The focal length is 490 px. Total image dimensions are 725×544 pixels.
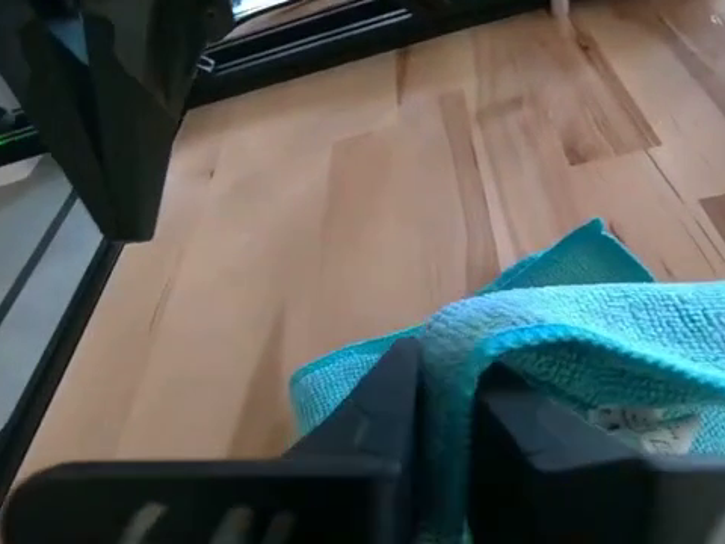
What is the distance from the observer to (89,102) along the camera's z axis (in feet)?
0.384

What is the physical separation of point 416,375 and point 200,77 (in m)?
0.399

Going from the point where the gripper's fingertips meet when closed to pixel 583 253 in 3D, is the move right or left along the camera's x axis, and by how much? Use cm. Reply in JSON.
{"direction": "right", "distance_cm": 7.0}

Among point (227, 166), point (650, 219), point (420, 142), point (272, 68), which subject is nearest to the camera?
point (650, 219)

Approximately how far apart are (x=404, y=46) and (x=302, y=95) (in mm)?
89

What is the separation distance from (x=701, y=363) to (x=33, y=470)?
0.854ft

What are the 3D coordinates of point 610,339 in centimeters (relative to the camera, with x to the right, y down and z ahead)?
(4.7, 1.3, 8.9)

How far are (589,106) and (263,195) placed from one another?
197 mm

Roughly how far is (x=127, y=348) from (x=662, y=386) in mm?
242

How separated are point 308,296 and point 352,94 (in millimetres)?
183

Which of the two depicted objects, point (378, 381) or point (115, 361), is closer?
point (378, 381)

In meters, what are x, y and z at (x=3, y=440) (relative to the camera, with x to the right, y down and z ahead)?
(-0.172, 0.081, 0.241)

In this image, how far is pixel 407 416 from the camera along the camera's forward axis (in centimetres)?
6.9

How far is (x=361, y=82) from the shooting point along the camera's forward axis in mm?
362

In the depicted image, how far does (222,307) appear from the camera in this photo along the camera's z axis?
0.253 m

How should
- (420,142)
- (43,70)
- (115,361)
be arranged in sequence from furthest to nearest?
1. (420,142)
2. (115,361)
3. (43,70)

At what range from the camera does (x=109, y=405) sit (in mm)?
234

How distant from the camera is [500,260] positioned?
0.216 metres

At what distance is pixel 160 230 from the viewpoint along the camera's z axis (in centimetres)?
31.7

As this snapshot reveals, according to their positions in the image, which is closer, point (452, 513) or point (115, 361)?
point (452, 513)

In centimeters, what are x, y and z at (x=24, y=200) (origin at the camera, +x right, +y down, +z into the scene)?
(-163.4, -34.8, 243.2)

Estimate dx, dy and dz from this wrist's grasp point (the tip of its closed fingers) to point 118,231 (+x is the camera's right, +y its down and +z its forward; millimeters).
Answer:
(-77, -29, 16)

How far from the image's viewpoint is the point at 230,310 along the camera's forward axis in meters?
0.250

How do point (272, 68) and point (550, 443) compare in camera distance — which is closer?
point (550, 443)

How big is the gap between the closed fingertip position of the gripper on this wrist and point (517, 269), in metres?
0.102

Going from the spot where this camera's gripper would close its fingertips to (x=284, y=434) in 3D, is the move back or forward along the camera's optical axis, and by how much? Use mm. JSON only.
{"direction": "forward", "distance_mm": 87}

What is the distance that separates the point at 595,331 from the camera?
8.9 cm
